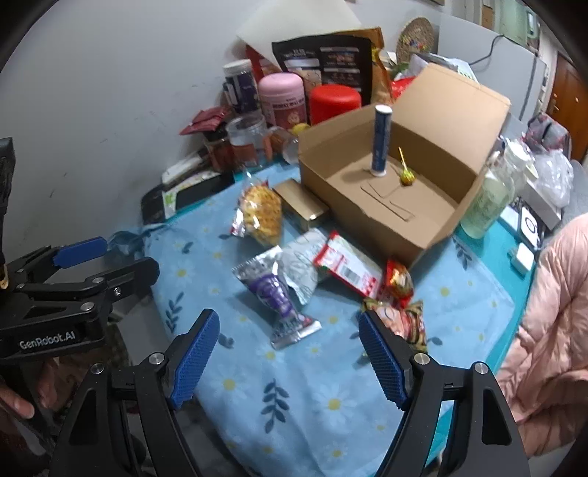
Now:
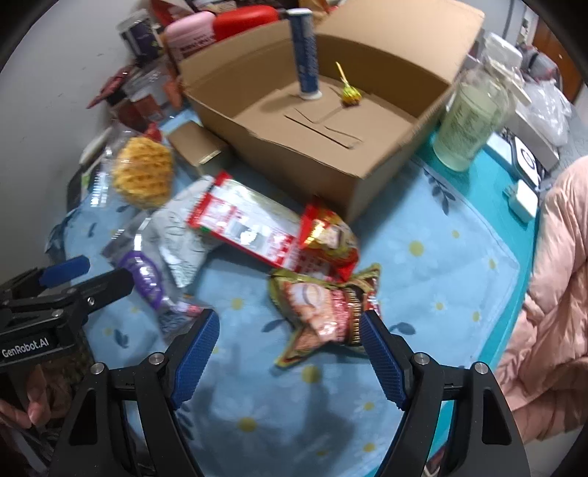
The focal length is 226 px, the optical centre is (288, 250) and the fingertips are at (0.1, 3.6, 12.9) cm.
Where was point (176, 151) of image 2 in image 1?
[283, 202]
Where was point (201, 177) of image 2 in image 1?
[309, 228]
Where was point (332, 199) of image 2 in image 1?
[402, 258]
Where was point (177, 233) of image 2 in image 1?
[302, 267]
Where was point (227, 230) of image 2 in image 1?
[339, 270]
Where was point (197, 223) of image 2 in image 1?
[319, 262]
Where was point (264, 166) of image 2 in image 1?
[355, 229]
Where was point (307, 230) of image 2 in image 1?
[390, 275]
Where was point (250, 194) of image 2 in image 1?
[350, 248]
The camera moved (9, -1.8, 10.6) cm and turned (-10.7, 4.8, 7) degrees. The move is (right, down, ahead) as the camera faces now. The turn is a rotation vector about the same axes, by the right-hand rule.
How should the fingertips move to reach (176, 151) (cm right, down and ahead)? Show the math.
Same point in image 1: (283, 202)
Lens distortion: too large to triangulate
Estimated depth ~ 24.1 cm
Right of the camera ~ -14.3 cm
Down from the camera ~ -12.5 cm
From the fingertips = (right, down, depth) - fingertips = (-14.3, -12.5, 24.1) - (0.1, 3.6, 12.9) = (-14.4, -16.1, 11.2) cm
Between the fingers? no
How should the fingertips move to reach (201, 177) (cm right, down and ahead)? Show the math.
Same point in image 1: (309, 228)
Lens distortion: too large to triangulate
Estimated depth ~ 23.4 cm
Right of the camera ~ -10.0 cm
Down from the camera ~ -8.3 cm
From the fingertips = (right, down, depth) - fingertips = (-10.0, -8.3, 23.4) - (0.1, 3.6, 12.9) = (-10.1, -11.9, 10.5) cm
Between the fingers? no
